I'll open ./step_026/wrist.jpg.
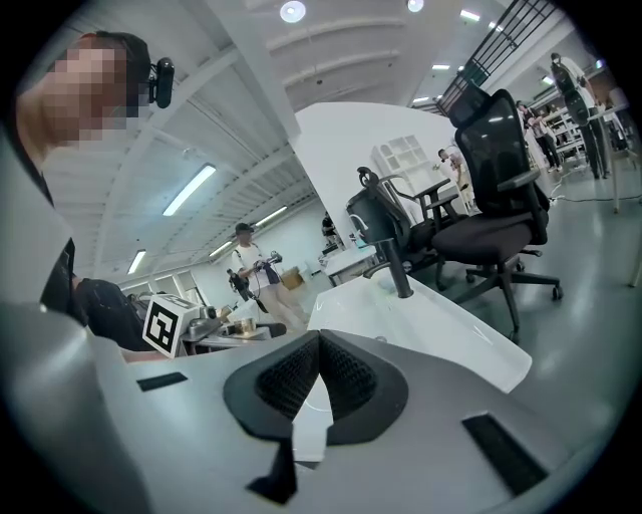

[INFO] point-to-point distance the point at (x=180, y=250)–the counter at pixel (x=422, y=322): 5.57 meters
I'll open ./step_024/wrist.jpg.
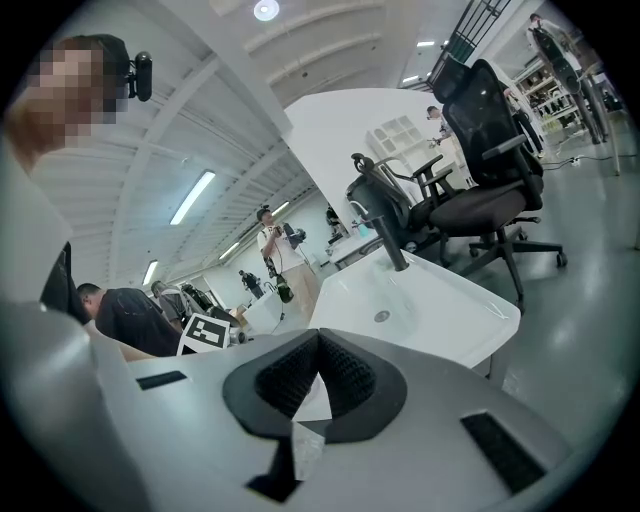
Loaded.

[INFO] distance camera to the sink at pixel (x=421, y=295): 0.29 meters
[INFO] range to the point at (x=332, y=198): 2.18 meters
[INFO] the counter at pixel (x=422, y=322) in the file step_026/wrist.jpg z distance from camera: 0.29 meters
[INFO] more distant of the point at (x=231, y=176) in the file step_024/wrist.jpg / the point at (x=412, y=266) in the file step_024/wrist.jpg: the point at (x=231, y=176) in the file step_024/wrist.jpg
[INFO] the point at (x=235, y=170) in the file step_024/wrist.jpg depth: 2.39 meters
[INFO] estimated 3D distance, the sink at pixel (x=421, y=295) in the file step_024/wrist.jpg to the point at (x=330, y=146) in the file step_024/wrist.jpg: 3.09 meters
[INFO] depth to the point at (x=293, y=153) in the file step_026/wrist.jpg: 2.45 meters
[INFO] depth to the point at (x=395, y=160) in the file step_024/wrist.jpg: 1.48 meters
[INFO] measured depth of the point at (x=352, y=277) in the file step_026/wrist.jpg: 1.35 meters
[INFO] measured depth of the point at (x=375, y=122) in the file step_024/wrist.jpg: 2.38 meters
